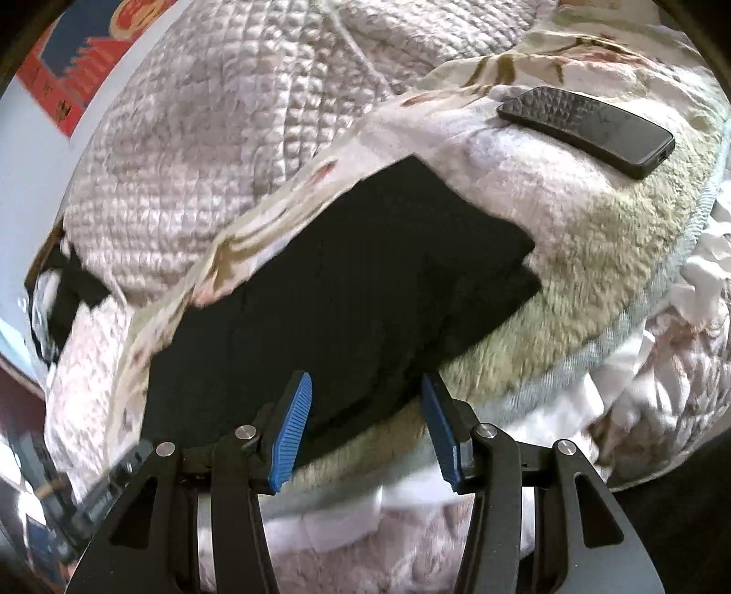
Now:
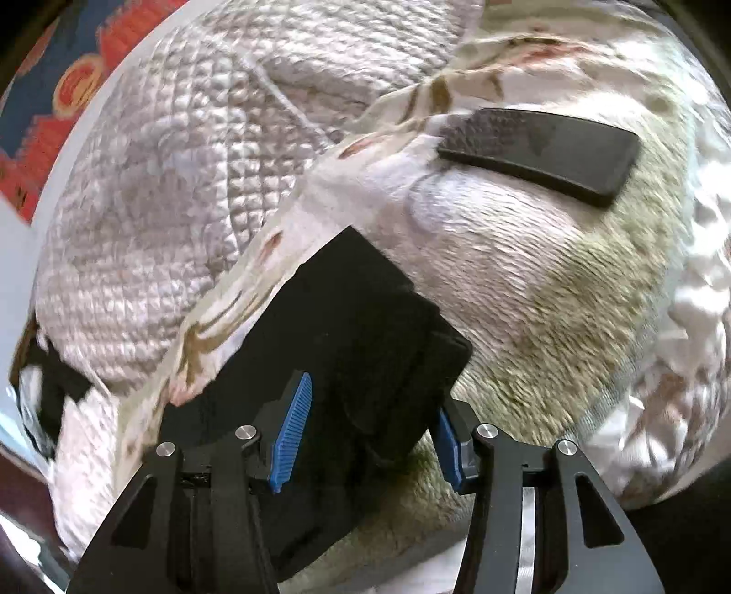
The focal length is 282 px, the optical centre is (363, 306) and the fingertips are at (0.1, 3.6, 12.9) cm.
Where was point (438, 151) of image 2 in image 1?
[498, 112]
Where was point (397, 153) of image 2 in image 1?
[460, 109]
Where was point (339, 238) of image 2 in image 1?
[400, 163]
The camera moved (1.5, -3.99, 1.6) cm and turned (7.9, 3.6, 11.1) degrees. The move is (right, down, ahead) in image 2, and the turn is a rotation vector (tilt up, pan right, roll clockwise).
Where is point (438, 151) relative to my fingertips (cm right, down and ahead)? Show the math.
Match in image 1: (498, 112)
Lens distortion: too large to triangulate
Depth ≈ 20.5 cm
Right of the camera ≈ 6.3 cm
Down from the camera ≈ -13.0 cm
Offset = (right, down, depth) - fingertips = (6.3, -13.0, 20.5) - (0.1, 3.6, 12.9) = (6.2, -16.6, 7.6) cm
If I closed now, would that point be between the fingertips? no
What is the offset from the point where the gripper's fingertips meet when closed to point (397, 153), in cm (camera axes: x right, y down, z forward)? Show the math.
Match in image 1: (460, 109)
Lens distortion: too large to triangulate
Depth ≈ 26.1 cm
Right of the camera ≈ 3.5 cm
Down from the camera ≈ -15.9 cm
Offset = (right, down, depth) - fingertips = (3.5, -15.9, 26.1) - (0.1, 3.6, 12.9) = (3.4, -19.5, 13.2) cm
If I closed now, would that point be between the fingertips? no
